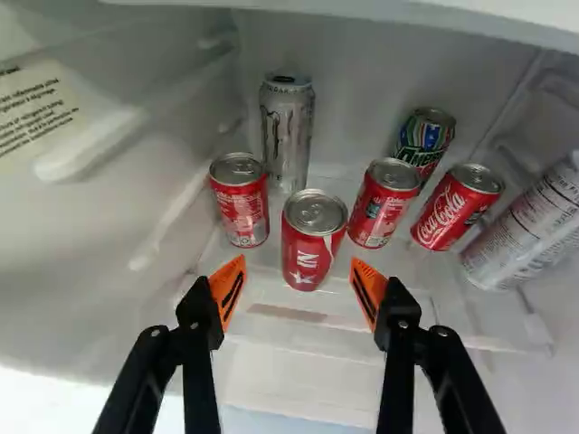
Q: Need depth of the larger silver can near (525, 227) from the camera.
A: 0.192 meters
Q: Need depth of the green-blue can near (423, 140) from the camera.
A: 0.276 meters
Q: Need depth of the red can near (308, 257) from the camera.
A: 0.188 meters
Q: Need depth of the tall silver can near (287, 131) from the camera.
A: 0.254 meters
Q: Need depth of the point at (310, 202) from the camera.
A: 0.189 meters
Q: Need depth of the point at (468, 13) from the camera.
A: 0.058 meters
